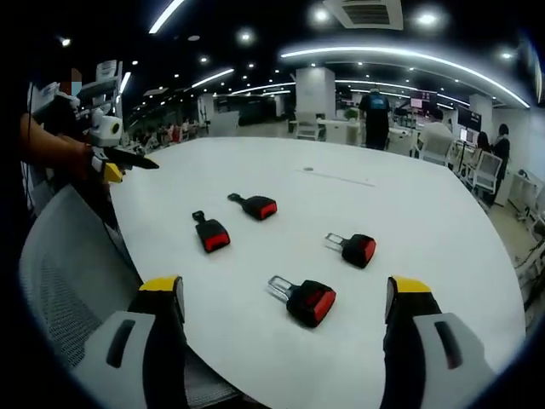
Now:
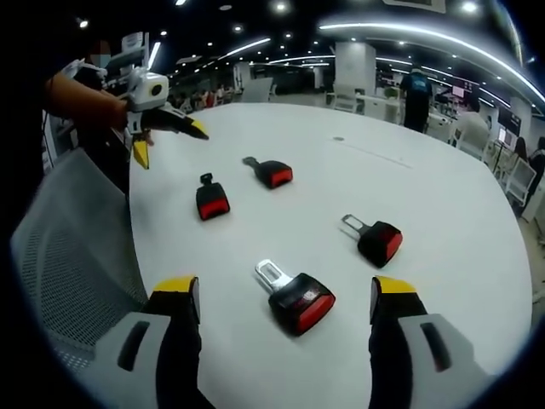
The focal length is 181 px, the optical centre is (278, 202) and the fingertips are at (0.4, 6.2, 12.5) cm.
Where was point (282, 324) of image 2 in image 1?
[300, 321]
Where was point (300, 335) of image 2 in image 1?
[316, 326]
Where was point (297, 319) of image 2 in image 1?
[312, 311]
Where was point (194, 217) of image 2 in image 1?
[199, 251]
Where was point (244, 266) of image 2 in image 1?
[256, 284]
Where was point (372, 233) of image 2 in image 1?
[351, 244]
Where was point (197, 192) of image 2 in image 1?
[197, 228]
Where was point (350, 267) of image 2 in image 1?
[339, 272]
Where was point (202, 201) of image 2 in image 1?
[204, 236]
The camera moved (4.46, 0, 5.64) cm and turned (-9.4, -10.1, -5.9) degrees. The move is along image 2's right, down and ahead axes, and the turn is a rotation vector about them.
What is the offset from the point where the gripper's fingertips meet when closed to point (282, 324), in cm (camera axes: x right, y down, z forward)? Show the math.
Match in image 1: (300, 321)
Lens distortion: significant, but it mostly cancels in the depth
Without the rotation = (300, 321) rotated by (9.4, 10.1, 5.9) degrees = (320, 288)
Disparity in x = 320 - 282 = 38 px
Pixels from centre = 320 - 278 = 42 px
Depth = (focal length * move right - pixels from centre * move ahead) / disparity = (181 * 4.46 - 42 * 5.64) / 38 = (807.26 - 236.88) / 38 = 570.38 / 38 = 15.0 cm
Right of the camera: about 0.4 cm
Down from the camera: about 12.1 cm
Offset = (right, down, depth) - fingertips = (0.4, 12.1, 15.0) - (0.4, 6.2, 12.5) = (0.0, 5.9, 2.5) cm
Between the fingers? no
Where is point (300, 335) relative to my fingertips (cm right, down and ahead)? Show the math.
Match in image 1: (316, 326)
Lens distortion: significant, but it mostly cancels in the depth
Without the rotation = (316, 326) rotated by (9.4, 10.1, 5.9) degrees = (334, 295)
Disparity in y = 295 - 335 = -40 px
Pixels from centre = 295 - 202 = 93 px
Depth = (focal length * move down - pixels from centre * move ahead) / disparity = (181 * 0 - 93 * 5.64) / (-40) = (0 - 524.52) / (-40) = -524.52 / (-40) = 13.1 cm
Right of the camera: about 2.0 cm
Down from the camera: about 12.1 cm
Offset = (right, down, depth) - fingertips = (2.0, 12.1, 13.1) - (0.4, 6.2, 12.5) = (1.6, 5.9, 0.6) cm
Between the fingers? no
